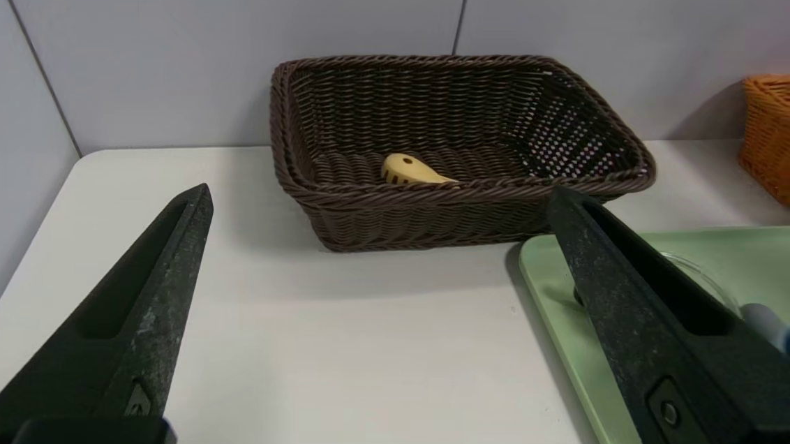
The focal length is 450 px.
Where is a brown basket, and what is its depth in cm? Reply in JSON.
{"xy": [454, 121], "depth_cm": 48.6}
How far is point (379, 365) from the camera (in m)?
0.327
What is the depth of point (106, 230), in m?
0.417
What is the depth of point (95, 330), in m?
0.074
